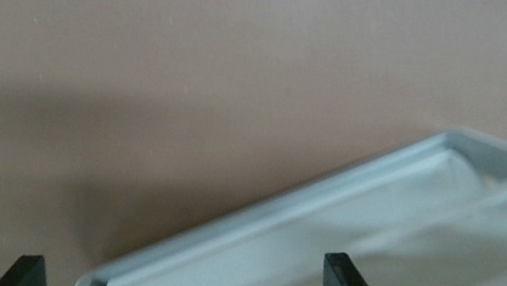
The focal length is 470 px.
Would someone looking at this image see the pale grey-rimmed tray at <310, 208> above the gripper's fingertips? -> Yes
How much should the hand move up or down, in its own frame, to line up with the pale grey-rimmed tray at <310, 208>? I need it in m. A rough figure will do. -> Down 0.03 meters
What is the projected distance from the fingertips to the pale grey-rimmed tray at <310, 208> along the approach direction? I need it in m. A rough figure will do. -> 0.15 meters
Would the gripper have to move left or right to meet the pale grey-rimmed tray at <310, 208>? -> Right
